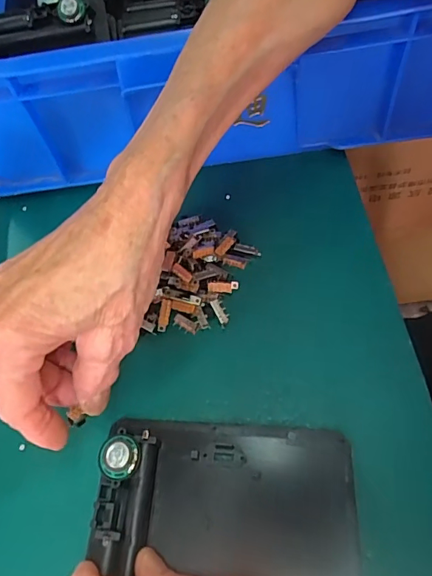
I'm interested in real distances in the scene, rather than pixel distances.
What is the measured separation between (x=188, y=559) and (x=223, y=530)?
0.070ft

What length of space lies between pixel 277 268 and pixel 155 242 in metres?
0.140

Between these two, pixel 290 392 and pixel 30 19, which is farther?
pixel 30 19

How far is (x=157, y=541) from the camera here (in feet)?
0.803

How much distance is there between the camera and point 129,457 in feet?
0.807

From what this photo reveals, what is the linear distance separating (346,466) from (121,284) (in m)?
0.156

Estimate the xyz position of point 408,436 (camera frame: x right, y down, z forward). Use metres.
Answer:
(0.101, 0.077, 0.256)

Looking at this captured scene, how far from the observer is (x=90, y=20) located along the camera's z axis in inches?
12.84

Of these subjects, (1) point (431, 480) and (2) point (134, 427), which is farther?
(2) point (134, 427)

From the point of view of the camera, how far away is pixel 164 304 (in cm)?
29.9

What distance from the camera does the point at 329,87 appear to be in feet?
0.977

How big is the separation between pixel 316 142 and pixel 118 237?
0.223 meters

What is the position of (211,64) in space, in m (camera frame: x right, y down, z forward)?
(-0.002, -0.103, 0.198)

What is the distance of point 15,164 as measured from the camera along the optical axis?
343mm

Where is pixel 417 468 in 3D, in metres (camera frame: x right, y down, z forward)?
(0.102, 0.090, 0.248)

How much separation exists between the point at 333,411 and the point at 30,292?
0.575ft

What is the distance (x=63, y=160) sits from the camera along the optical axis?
0.338 metres

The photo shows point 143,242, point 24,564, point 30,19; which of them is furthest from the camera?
point 30,19

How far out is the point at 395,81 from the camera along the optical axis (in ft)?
0.976

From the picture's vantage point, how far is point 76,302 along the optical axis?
18.6 cm

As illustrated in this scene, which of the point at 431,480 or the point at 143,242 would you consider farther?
the point at 431,480

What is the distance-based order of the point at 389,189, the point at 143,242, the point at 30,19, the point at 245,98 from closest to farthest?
the point at 143,242 → the point at 245,98 → the point at 30,19 → the point at 389,189

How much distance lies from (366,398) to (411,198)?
3.090 feet
